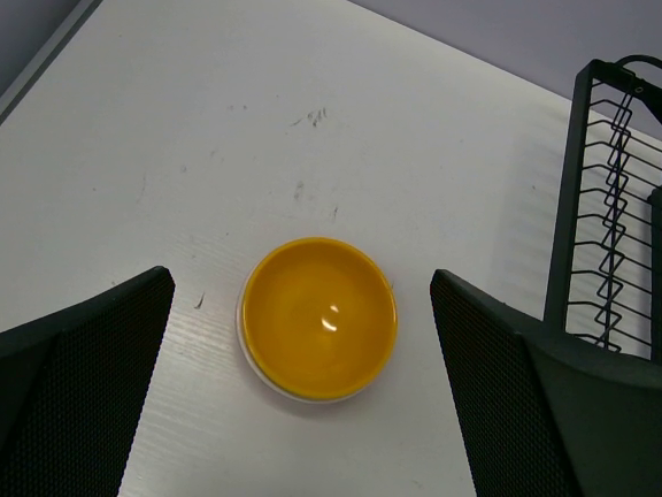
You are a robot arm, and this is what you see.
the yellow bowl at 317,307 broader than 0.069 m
Yes
